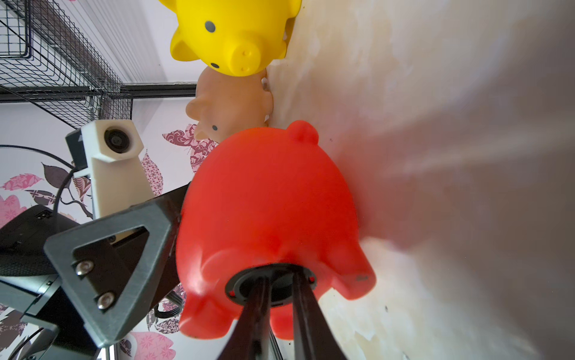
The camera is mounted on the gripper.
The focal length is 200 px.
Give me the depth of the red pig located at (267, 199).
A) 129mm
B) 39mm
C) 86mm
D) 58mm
C) 86mm
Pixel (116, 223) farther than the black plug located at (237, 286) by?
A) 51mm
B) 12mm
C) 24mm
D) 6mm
C) 24mm
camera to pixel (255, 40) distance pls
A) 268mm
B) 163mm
B) 163mm
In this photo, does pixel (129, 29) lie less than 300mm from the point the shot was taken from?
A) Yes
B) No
B) No
